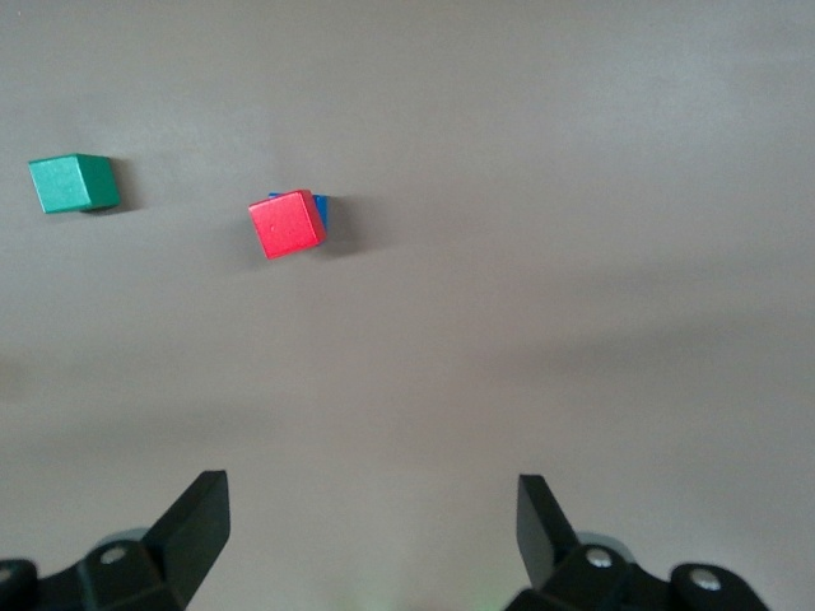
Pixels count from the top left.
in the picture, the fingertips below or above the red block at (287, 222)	below
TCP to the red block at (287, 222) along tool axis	28 cm
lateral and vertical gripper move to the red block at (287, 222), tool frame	left 9 cm, then up 10 cm
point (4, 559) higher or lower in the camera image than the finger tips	lower
